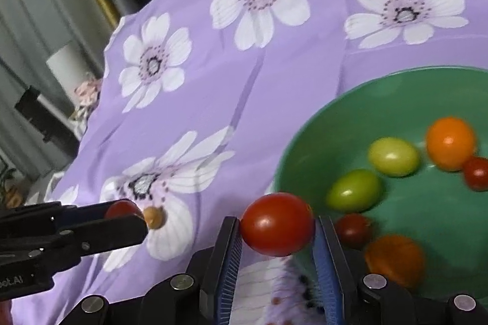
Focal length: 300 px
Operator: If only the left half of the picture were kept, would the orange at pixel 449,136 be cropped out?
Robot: yes
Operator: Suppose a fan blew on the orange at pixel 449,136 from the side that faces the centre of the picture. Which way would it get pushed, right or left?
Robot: right
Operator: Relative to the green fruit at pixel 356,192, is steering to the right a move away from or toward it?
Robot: toward
